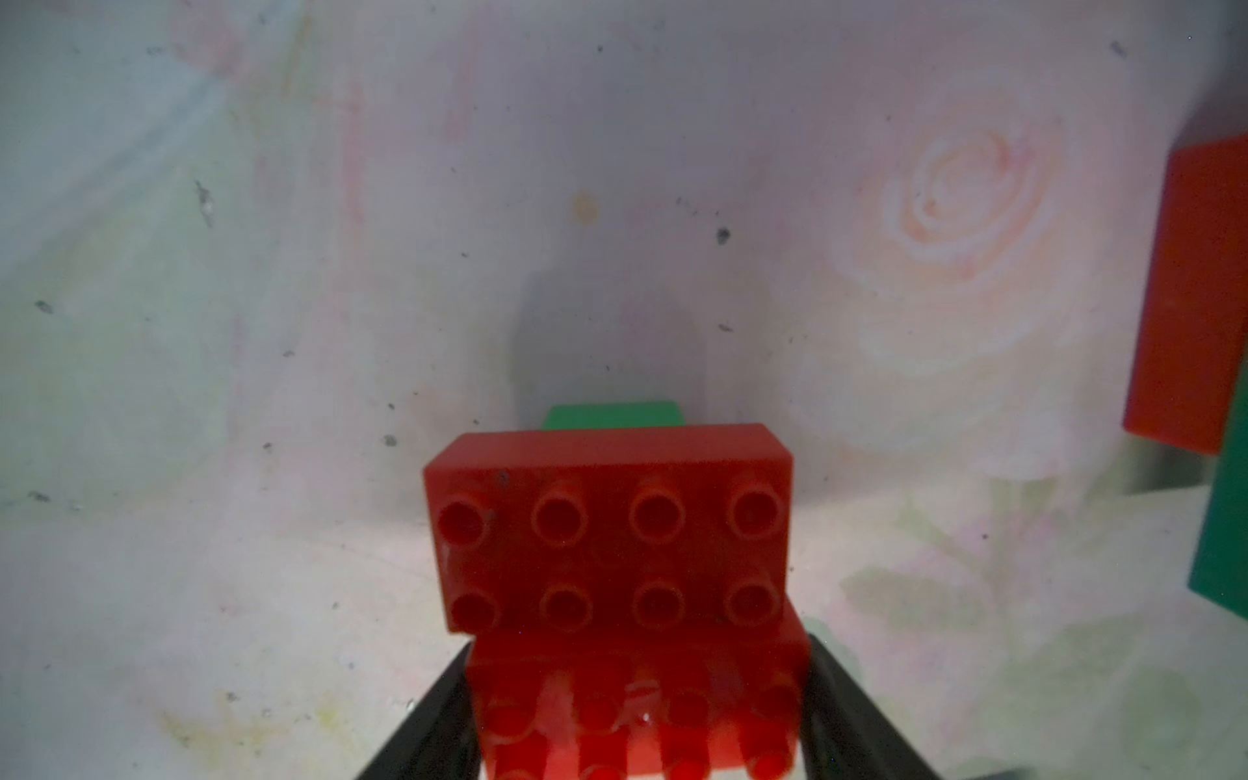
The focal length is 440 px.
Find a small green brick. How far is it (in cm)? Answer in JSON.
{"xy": [652, 413], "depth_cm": 11.0}
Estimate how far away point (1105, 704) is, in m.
0.140
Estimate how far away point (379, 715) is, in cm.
13.5
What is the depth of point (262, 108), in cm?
9.6
